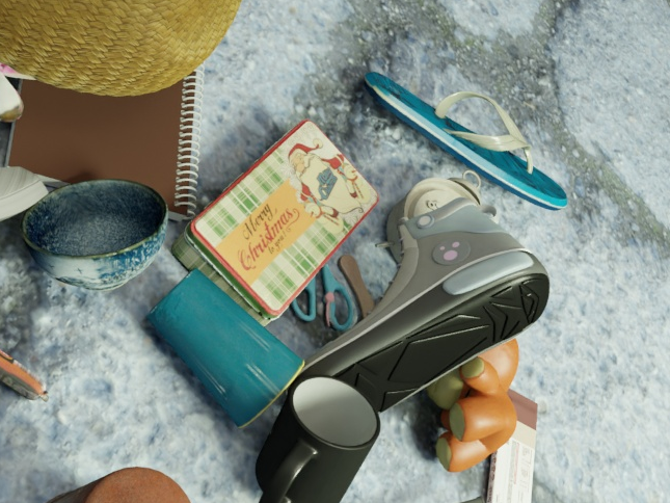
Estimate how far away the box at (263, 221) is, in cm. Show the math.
Opposite edges: (322, 131), (185, 268)
Actual size across the view ≈ 18.2 cm
Size in the image = √((322 − 185)² + (268 − 131)²) = 194 px
Focal length ≈ 950 px
Distance from the camera = focal length × actual size ÷ size in the image = 950 × 18.2 ÷ 194 = 89.1 cm
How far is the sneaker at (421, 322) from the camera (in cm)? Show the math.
Opposite edges: (500, 225), (374, 408)
Actual size across the view ≈ 20.5 cm
Size in the image = √((500 − 374)² + (408 − 225)²) = 222 px
Distance from the camera = focal length × actual size ÷ size in the image = 950 × 20.5 ÷ 222 = 87.7 cm
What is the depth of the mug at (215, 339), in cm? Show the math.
Opposite edges: (169, 292), (277, 399)
Actual size across the view ≈ 12.7 cm
Size in the image = √((277 − 169)² + (399 − 292)²) = 152 px
Distance from the camera = focal length × actual size ÷ size in the image = 950 × 12.7 ÷ 152 = 79.4 cm
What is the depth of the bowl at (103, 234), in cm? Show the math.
Opposite edges: (22, 234), (165, 234)
Actual size across the view ≈ 11.4 cm
Size in the image = 165 − 22 = 143 px
Distance from the camera = focal length × actual size ÷ size in the image = 950 × 11.4 ÷ 143 = 75.7 cm
